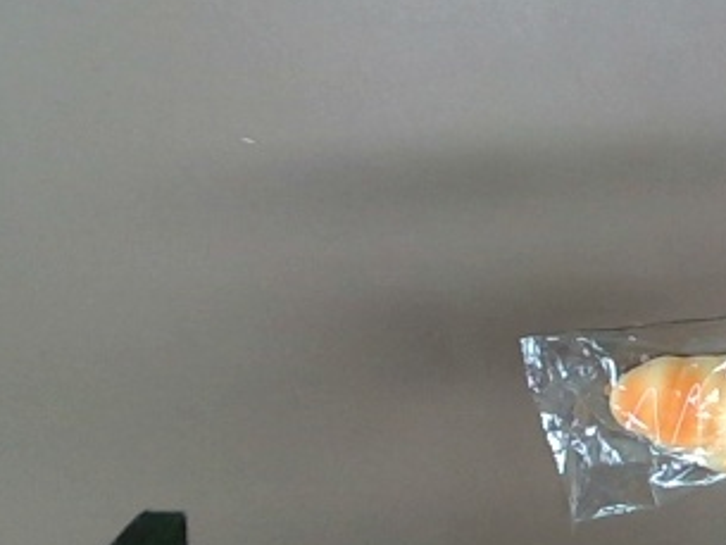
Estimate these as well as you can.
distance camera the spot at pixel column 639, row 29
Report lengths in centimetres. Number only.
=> 44.3
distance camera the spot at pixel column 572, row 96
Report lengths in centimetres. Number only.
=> 45.8
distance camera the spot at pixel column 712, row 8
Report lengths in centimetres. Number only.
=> 43.3
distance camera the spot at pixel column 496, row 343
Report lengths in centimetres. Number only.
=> 49.8
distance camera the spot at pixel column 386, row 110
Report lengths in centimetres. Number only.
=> 47.8
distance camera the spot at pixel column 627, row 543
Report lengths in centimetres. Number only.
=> 51.3
